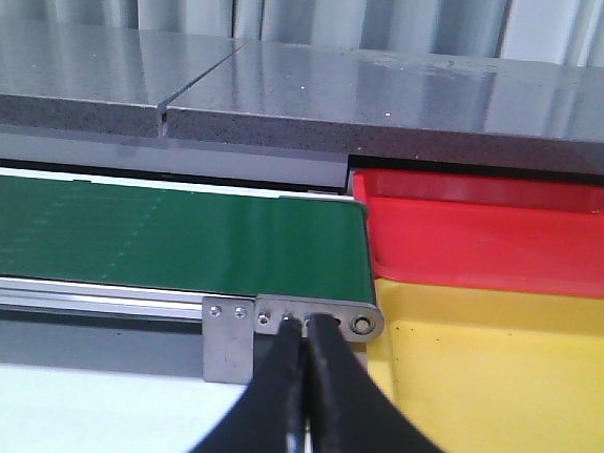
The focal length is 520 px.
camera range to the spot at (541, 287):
0.414 meters
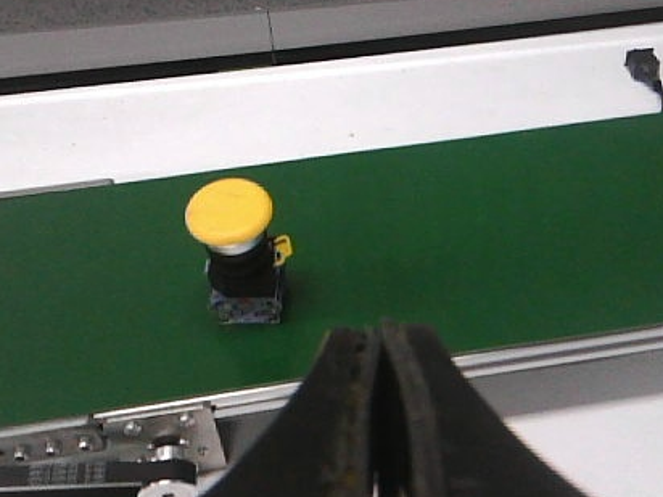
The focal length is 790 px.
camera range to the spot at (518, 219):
0.427 meters
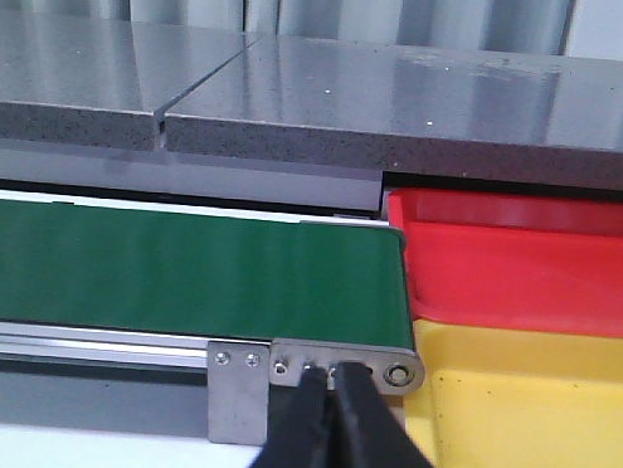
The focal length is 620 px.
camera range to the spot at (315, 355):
0.320 meters
